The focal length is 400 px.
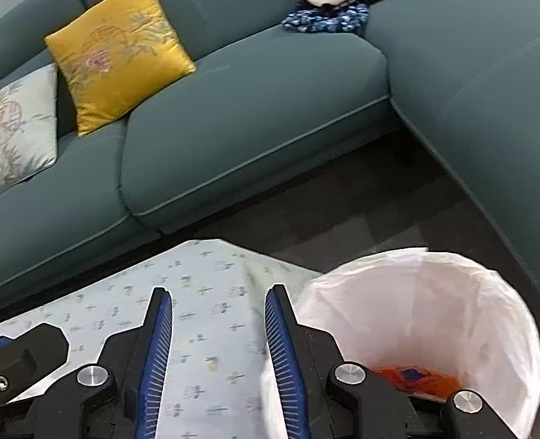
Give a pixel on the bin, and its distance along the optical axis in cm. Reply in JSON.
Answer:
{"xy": [501, 316], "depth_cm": 32.1}

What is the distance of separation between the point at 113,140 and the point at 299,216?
585mm

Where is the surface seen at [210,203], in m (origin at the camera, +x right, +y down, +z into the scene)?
(-0.141, -0.037, 0.946)

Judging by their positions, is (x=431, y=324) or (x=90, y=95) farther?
(x=90, y=95)

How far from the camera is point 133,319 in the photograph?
1.670 ft

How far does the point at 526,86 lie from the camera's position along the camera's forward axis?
0.552 m

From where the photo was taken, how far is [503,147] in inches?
21.08

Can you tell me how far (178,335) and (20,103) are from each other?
1.089 m

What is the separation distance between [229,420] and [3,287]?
37.00 inches

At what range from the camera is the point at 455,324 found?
1.355 feet

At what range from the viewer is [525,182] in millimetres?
489

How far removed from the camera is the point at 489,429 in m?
0.064

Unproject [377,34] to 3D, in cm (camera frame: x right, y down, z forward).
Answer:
(28.3, -45.6, 90.3)

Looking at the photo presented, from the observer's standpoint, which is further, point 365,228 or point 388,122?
point 365,228

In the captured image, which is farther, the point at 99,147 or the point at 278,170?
the point at 99,147

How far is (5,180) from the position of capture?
42.99 inches

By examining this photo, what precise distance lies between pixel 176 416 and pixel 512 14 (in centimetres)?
99.1

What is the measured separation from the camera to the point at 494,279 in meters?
0.340
